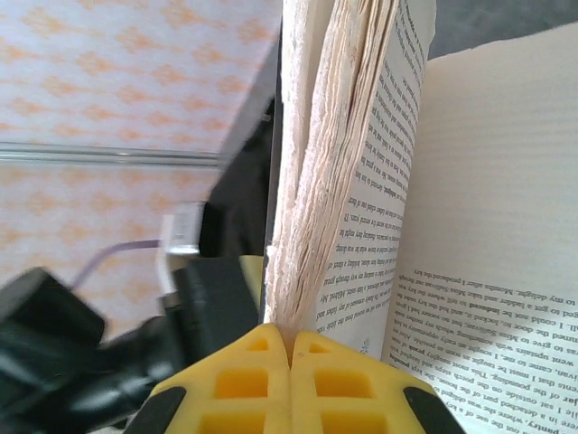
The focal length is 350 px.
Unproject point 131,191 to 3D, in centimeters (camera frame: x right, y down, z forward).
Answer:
(-39.8, -5.6, 86.8)

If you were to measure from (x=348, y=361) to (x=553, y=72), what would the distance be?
24.0 centimetres

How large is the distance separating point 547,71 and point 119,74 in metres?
0.666

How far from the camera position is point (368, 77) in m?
0.102

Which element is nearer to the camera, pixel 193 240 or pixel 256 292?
pixel 256 292

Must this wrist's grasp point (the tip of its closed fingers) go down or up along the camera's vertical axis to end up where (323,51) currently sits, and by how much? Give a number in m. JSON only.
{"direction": "up", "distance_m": 0.080}

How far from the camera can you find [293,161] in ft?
0.331

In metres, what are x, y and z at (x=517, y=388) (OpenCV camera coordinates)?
(0.121, 0.093, 0.188)

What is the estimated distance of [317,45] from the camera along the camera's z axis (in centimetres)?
9.9

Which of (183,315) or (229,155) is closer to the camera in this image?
(183,315)

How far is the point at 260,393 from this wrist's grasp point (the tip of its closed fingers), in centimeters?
2.2

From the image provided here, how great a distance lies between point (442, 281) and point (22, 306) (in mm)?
249

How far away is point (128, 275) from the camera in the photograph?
0.796 meters

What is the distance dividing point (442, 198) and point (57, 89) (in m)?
0.719

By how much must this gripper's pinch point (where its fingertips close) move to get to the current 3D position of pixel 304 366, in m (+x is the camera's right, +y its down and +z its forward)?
(0.002, -0.005, -0.023)

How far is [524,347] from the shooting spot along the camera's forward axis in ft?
0.621

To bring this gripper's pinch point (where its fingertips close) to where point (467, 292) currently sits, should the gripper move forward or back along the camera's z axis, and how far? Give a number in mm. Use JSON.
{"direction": "forward", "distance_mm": 120}

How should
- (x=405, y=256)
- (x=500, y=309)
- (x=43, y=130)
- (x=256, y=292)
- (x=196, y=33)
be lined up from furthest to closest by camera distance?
(x=43, y=130) > (x=196, y=33) > (x=405, y=256) > (x=500, y=309) > (x=256, y=292)

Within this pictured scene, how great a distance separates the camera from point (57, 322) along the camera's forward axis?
0.688 feet

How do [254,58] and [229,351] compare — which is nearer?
[229,351]

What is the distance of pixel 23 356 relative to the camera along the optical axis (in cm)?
20.1

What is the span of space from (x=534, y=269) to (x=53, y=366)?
0.931 ft

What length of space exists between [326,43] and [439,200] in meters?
0.171

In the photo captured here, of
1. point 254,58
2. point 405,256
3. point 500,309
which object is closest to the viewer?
point 500,309

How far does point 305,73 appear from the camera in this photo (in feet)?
0.324

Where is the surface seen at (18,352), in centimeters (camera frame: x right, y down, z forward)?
(-15.6, 7.8, 19.9)

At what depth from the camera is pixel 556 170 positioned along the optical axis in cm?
19.8
